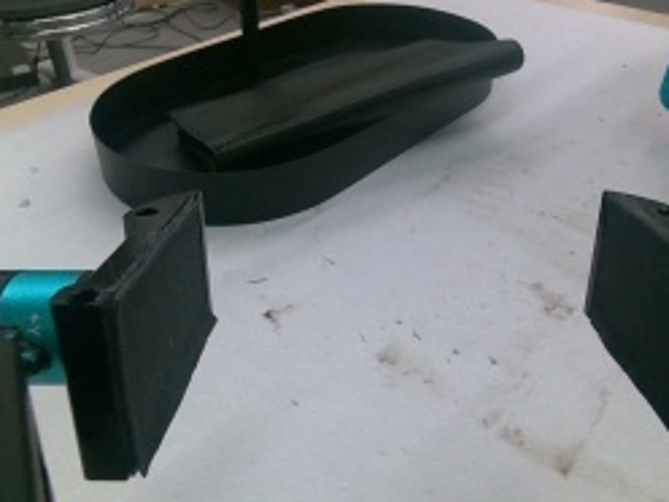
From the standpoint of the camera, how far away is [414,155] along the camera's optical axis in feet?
1.109

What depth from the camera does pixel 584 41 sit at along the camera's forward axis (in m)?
0.487

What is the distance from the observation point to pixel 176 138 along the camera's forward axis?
351 mm

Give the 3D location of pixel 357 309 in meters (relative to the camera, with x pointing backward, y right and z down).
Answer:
(-0.241, 0.010, 0.023)

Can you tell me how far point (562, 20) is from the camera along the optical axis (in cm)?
53.0

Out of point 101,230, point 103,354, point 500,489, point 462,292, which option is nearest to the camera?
point 103,354

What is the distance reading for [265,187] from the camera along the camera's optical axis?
0.277 m

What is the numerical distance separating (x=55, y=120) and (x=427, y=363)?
29.7 centimetres

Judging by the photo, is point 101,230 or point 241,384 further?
point 101,230

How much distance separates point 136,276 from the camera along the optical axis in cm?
7.4

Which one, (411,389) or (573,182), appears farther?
(573,182)

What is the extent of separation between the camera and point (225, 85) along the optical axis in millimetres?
405

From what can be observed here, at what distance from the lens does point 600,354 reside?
0.727 feet

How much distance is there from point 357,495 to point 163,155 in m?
0.230

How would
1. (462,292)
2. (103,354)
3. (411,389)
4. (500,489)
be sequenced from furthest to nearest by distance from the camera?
1. (462,292)
2. (411,389)
3. (500,489)
4. (103,354)

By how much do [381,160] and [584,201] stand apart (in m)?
0.109

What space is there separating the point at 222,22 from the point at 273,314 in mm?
2440

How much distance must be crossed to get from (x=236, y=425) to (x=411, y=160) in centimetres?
19.0

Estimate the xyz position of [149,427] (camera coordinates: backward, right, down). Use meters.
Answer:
(-0.077, -0.024, 0.023)

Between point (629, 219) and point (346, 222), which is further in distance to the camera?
point (346, 222)

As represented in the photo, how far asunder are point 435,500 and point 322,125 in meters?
0.186

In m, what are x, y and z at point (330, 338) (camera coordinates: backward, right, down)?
(-0.229, -0.001, 0.034)

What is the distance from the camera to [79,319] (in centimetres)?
6.8
